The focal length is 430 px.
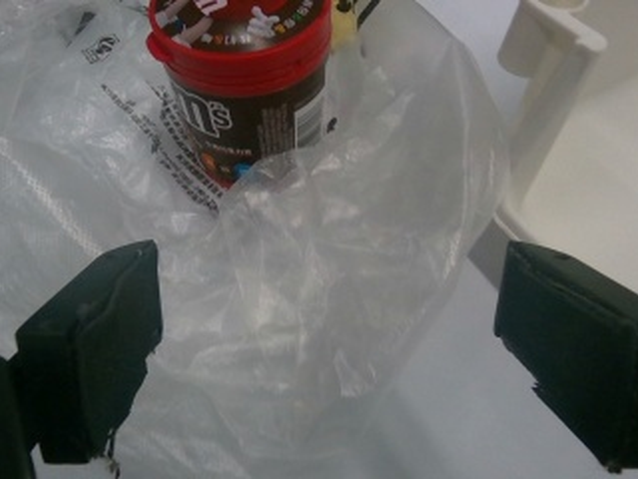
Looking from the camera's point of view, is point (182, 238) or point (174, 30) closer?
point (174, 30)

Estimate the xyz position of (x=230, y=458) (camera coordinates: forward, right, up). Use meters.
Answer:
(0.123, -0.026, -0.063)

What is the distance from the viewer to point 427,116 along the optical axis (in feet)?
0.504

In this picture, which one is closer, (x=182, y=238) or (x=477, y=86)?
(x=477, y=86)

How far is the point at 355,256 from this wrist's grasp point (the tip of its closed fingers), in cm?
2.2

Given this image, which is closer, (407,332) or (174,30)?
(407,332)

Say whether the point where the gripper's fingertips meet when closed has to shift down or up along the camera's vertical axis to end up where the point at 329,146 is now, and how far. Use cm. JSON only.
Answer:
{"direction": "up", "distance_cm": 4.0}

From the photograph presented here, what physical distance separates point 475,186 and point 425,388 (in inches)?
2.88

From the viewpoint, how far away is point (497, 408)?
6.06 inches

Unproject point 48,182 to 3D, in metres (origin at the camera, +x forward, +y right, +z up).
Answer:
(0.147, -0.096, 0.020)

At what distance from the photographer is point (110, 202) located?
163 millimetres

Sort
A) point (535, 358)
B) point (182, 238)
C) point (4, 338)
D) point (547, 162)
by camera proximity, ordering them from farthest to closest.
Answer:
point (547, 162)
point (182, 238)
point (4, 338)
point (535, 358)

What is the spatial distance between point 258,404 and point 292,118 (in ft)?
0.328

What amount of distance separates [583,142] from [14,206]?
0.789 feet

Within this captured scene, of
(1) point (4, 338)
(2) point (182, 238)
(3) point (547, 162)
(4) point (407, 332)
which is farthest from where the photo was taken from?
(3) point (547, 162)

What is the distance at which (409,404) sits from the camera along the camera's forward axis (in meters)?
0.154

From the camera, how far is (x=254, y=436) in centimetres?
12.0

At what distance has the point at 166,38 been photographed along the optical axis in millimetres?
139

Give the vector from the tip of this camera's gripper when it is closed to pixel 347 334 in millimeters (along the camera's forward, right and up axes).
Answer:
(11, 7, -20)

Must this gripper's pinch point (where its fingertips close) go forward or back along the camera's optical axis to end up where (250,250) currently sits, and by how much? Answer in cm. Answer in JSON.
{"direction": "forward", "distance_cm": 4.0}

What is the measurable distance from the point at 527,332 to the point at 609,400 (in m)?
0.019

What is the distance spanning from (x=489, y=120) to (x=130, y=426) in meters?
0.148

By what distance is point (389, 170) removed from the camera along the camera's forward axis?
5.77 inches

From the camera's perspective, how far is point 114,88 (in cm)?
21.3

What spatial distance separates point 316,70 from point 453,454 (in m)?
0.139

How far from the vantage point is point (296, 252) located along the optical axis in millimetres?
144

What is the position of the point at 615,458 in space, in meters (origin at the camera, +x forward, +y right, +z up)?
(0.069, 0.045, -0.033)
